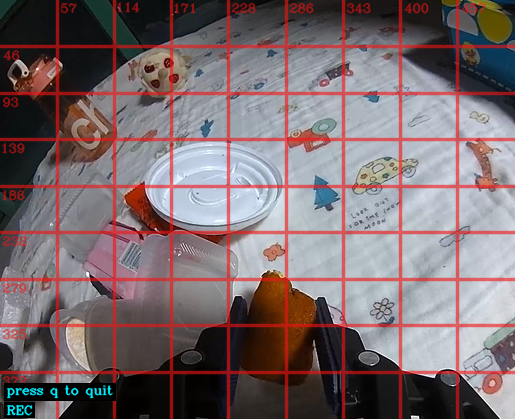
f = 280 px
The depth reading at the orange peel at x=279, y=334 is 10.3 cm.
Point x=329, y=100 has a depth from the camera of 24.1 cm.
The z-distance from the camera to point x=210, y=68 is 41.8 cm.
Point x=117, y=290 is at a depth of 19.5 cm.
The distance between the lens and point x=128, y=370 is 11.1 cm.
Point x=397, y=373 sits 6.2 cm from the camera.
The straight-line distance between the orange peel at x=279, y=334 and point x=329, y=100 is 21.5 cm.
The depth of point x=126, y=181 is 31.4 cm.
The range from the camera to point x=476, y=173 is 13.9 cm.
